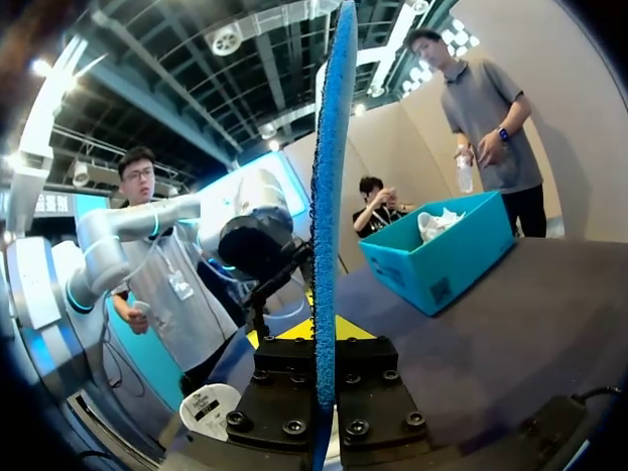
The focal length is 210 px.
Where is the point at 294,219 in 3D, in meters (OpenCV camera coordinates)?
(-0.179, -0.151, 1.980)

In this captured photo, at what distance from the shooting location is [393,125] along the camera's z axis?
1.920 m

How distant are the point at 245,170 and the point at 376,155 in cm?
127.0

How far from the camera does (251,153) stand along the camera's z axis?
543.3cm

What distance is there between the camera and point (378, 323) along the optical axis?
43.1 cm

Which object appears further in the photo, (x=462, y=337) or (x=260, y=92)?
(x=260, y=92)

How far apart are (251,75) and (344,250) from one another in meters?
4.118

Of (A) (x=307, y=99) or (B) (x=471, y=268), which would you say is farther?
(A) (x=307, y=99)

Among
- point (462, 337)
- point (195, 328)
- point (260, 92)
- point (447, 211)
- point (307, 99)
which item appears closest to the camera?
point (462, 337)

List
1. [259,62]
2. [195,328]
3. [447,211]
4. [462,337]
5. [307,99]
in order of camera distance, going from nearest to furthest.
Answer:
[462,337] < [447,211] < [195,328] < [259,62] < [307,99]

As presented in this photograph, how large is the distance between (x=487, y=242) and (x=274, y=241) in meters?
0.421

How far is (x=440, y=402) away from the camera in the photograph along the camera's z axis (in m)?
0.163

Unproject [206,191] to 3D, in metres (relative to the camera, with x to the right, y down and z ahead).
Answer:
(-1.007, -0.412, 1.769)

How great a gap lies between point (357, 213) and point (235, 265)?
5.850 ft

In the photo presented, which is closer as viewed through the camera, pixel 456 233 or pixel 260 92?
pixel 456 233

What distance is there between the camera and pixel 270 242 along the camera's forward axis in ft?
0.867

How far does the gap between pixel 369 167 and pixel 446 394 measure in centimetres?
202.6

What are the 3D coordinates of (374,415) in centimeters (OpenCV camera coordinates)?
(1.8, 5.6, 4.6)

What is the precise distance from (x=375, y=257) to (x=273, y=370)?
1.709ft

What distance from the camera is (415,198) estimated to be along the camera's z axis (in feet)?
6.429

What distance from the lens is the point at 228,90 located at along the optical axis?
3536mm

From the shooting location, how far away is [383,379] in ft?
0.206

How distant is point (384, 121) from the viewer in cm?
192.1
